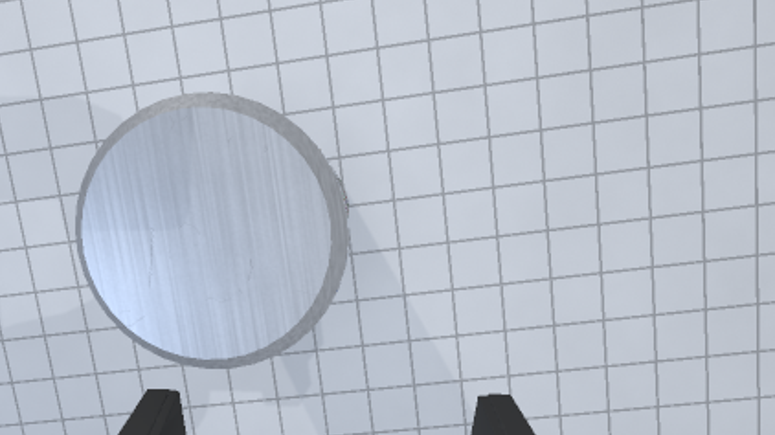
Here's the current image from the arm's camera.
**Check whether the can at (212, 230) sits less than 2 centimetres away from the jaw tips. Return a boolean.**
false

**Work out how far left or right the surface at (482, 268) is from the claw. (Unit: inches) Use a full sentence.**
The lateral move that lines the hand up with the surface at (482, 268) is 3.0 inches to the right.

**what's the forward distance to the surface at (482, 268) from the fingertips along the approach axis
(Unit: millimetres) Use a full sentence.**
In the gripper's forward direction, the gap from the tips to the surface at (482, 268) measures 114 millimetres.

